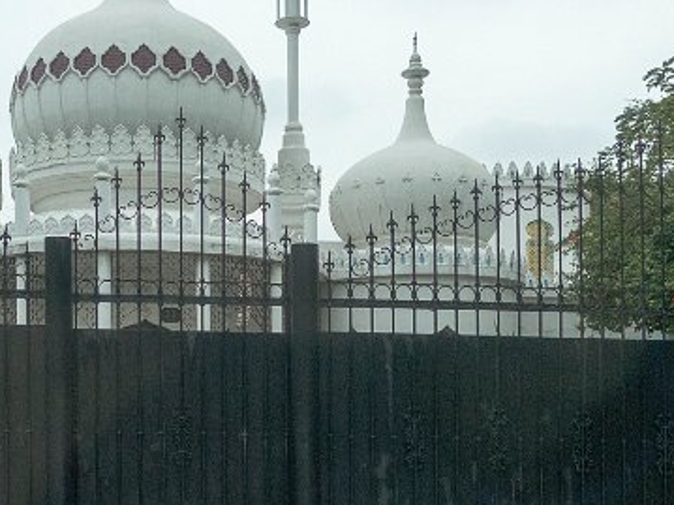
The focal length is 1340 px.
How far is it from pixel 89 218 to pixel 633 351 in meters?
9.83

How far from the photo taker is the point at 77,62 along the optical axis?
18611 mm

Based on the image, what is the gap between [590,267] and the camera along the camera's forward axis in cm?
1231

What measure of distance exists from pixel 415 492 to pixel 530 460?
70cm

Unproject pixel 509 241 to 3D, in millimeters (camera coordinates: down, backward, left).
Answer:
(-203, -23685, -2969)

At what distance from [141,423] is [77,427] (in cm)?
36

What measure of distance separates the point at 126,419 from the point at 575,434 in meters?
2.56

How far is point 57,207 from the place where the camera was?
1859cm

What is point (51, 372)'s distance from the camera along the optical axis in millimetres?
7305

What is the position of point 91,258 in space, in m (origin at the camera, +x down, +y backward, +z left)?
(0.07, -14.70, 2.73)

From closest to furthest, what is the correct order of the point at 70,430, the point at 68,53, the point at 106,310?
the point at 70,430, the point at 106,310, the point at 68,53

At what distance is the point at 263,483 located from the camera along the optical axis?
7.57 m

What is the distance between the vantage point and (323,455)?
7.61 metres

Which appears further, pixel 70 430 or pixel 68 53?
pixel 68 53

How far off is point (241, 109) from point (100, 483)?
12488 millimetres

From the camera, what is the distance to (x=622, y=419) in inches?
313

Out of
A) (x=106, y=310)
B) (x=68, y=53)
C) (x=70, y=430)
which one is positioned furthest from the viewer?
(x=68, y=53)

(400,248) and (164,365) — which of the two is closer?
(164,365)

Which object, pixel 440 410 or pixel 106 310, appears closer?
pixel 440 410

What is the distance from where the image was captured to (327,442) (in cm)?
763

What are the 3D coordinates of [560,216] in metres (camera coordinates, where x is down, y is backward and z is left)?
(-0.20, -7.58, -1.23)

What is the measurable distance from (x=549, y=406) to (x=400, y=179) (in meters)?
12.4

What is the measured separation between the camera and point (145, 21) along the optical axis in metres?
18.9
